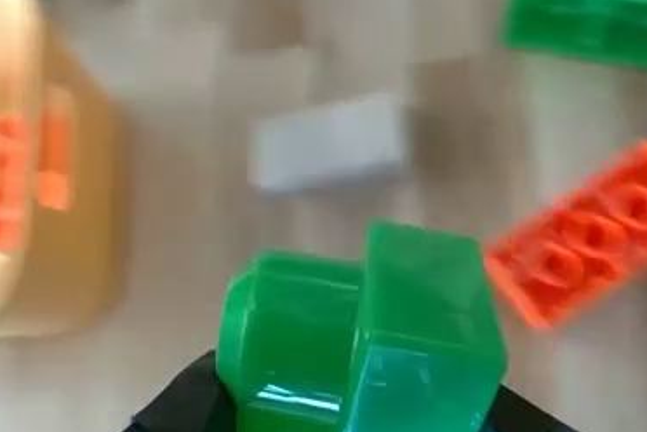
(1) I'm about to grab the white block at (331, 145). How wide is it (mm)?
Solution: Approximately 31 millimeters.
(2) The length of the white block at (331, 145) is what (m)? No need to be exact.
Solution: Approximately 0.06 meters.
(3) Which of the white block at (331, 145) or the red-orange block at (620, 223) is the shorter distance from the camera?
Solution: The red-orange block.
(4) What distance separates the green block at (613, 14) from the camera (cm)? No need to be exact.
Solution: Approximately 19 centimeters.
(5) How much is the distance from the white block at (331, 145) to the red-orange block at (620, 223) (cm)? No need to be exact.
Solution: Approximately 11 centimeters.
